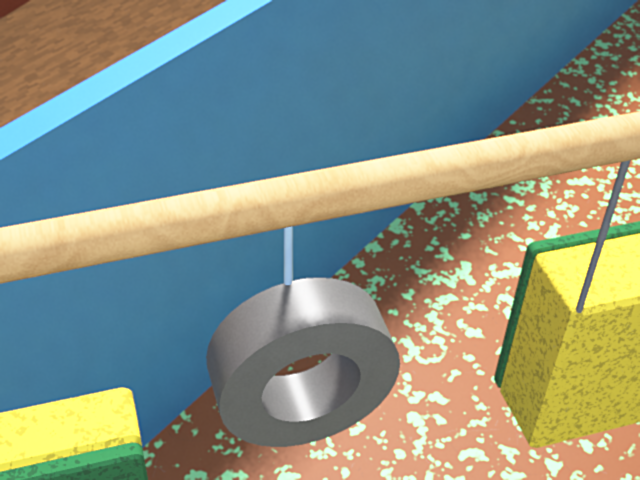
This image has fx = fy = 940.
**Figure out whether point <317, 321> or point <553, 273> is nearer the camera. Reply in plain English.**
When point <553, 273> and point <317, 321> are compared by distance to the camera, the closer is point <317, 321>.

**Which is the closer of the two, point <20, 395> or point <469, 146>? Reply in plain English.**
Between point <20, 395> and point <469, 146>, the one closer to the camera is point <469, 146>.

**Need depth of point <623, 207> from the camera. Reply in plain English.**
The z-distance from the camera to point <623, 207> is 894 millimetres.

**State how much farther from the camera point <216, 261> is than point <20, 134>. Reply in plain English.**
The range offset of point <216, 261> beyond point <20, 134> is 186 millimetres.

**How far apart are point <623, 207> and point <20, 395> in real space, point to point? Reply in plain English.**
Point <623, 207> and point <20, 395> are 591 millimetres apart.

